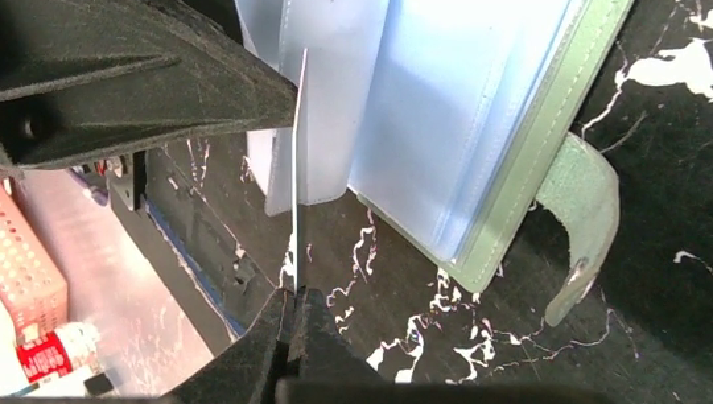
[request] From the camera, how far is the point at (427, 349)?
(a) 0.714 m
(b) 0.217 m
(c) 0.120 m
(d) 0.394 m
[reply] (b)
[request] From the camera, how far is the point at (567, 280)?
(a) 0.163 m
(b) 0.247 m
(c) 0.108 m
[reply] (a)
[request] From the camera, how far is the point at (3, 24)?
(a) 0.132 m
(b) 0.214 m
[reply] (a)
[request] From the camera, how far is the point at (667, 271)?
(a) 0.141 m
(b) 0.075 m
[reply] (a)
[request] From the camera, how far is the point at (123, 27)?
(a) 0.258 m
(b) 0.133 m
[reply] (b)
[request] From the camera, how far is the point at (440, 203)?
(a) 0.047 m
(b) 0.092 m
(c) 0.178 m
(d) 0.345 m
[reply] (c)
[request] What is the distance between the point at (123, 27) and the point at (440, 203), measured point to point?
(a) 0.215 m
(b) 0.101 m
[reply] (b)
